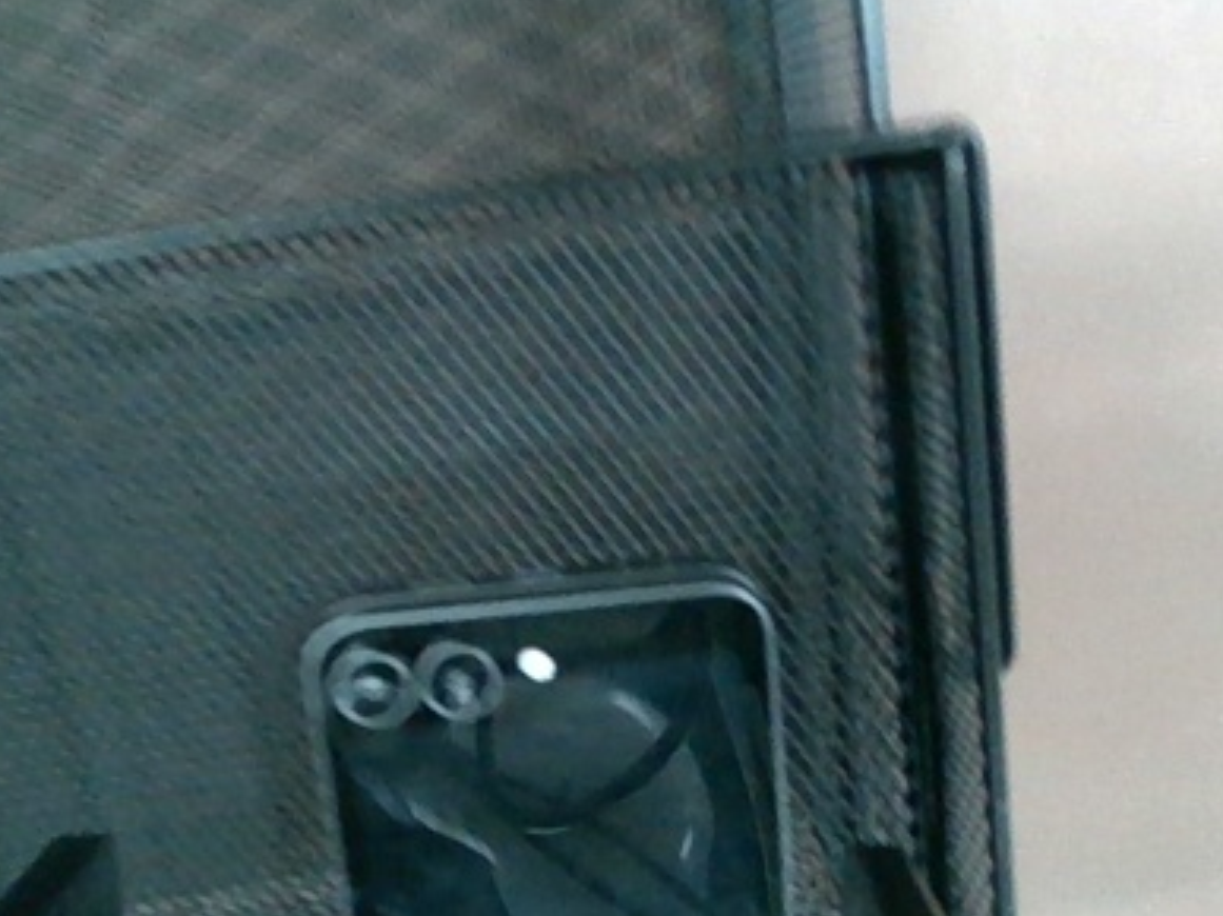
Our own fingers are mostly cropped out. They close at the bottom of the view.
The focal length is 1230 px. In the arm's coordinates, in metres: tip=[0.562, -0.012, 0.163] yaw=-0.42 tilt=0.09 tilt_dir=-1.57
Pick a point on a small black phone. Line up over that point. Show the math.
Small black phone: at (560, 832)
Where the gripper would land: (495, 779)
Offset right in the picture ≈ 0.009 m
Offset up in the picture ≈ -0.009 m
Picture right, in the arm's axes = (cos(yaw), sin(yaw)) = (cos(-0.42), sin(-0.42)) = (0.913, -0.408)
Picture up, in the arm's axes = (-sin(yaw), cos(yaw)) = (0.408, 0.913)
Move = offset right * picture right + offset up * picture up = 0.009 * (0.913, -0.408) + (-0.009) * (0.408, 0.913) = (0.005, -0.012) m
New position = tip + move = (0.562, -0.012) + (0.005, -0.012) = (0.567, -0.024) m
Distance to move = sqrt(0.005^2 + (-0.012)^2) = 0.013 m
Lined up before the move (within 0.02 m)? 0.013 < 0.02, so yes
